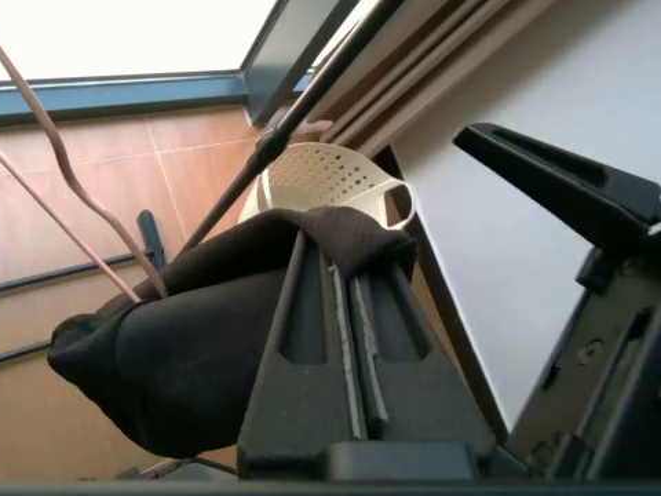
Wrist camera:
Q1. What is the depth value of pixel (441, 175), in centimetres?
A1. 156.2 cm

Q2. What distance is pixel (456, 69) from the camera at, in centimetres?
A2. 123.1 cm

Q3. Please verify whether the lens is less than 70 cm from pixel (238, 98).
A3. no

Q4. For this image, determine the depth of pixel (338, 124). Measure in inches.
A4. 61.6 in

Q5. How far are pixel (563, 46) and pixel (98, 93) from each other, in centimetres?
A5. 126.1 cm

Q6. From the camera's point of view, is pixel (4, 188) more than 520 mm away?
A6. yes

